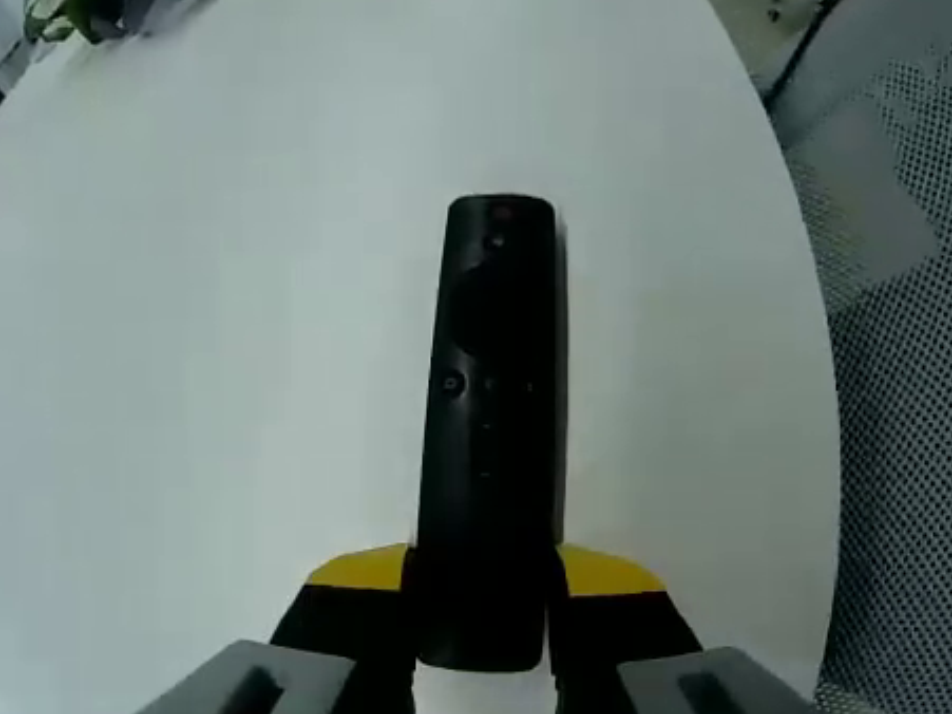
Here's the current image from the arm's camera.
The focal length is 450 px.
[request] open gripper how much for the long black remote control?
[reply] 3.5cm.
